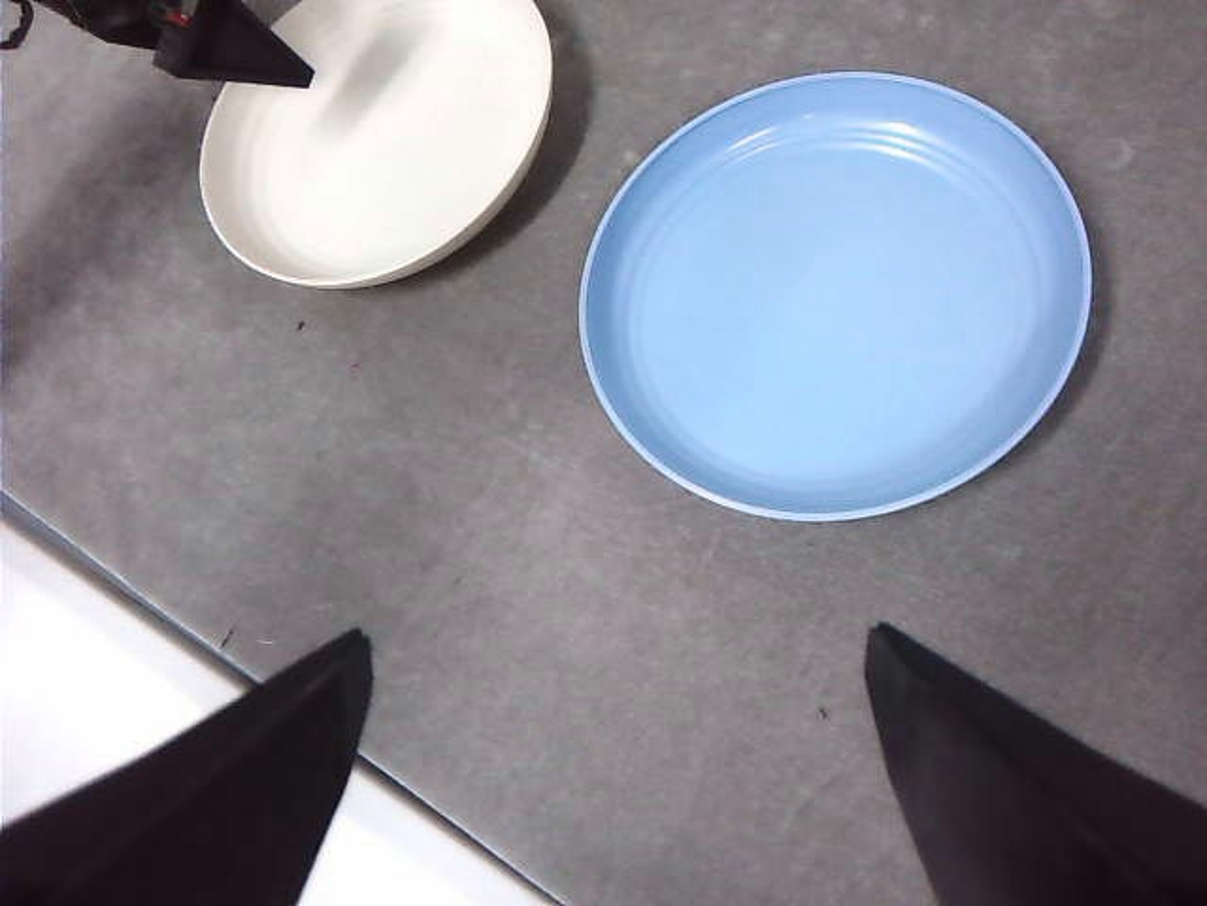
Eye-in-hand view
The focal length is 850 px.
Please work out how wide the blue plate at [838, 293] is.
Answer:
20.0cm.
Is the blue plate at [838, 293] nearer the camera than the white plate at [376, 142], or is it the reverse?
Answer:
The blue plate.
